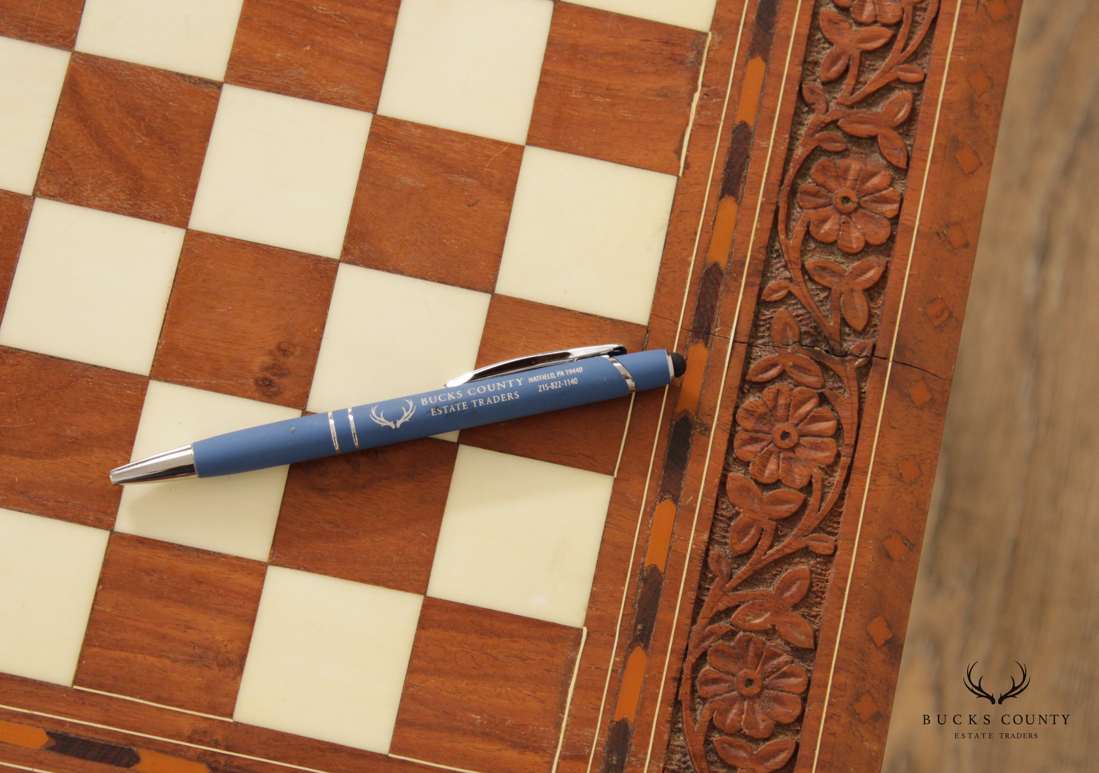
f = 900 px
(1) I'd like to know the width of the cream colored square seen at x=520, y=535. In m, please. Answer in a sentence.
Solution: In reality, the cream colored square seen at x=520, y=535 is 0.038 m wide.
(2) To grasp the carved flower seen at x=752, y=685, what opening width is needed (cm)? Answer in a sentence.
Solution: In reality, the carved flower seen at x=752, y=685 is 2.5 cm wide.
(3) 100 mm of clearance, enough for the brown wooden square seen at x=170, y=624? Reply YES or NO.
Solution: YES.
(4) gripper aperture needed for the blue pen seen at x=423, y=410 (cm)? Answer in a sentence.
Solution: To grasp the blue pen seen at x=423, y=410, the gripper must open about 0.9 cm.
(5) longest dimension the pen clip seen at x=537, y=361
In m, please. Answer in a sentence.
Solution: The physical length of the pen clip seen at x=537, y=361 comes to roughly 0.044 m.
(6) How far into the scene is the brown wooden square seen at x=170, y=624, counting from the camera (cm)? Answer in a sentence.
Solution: The camera sees the brown wooden square seen at x=170, y=624 at a depth of 21.6 cm.
